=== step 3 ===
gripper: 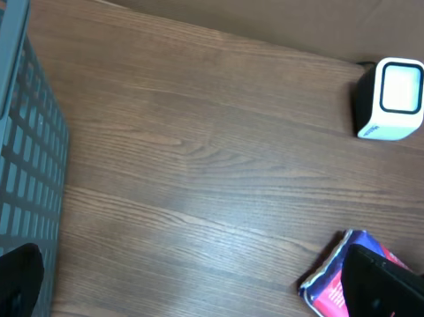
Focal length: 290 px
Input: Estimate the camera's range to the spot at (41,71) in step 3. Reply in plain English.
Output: Close to 312 mm.
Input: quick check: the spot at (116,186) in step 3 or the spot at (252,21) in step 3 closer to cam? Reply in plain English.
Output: It's the spot at (116,186) in step 3.
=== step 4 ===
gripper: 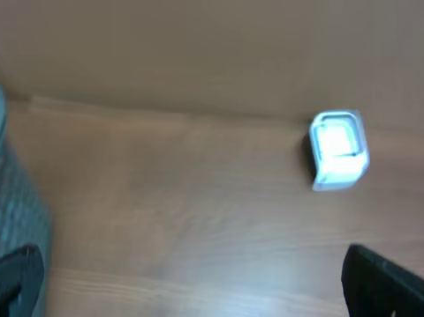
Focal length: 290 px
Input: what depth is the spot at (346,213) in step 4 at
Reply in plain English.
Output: Depth: 574 mm.
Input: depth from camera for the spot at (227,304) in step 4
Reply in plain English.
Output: Around 461 mm.
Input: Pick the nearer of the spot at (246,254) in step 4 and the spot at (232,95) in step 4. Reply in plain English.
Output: The spot at (246,254) in step 4, by the look of it.
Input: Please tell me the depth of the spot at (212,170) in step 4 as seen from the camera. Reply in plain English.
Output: That's 610 mm.
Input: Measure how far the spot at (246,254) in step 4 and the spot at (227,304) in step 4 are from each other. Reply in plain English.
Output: Looks like 91 mm.
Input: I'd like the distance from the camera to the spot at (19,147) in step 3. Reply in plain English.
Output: About 257 mm.
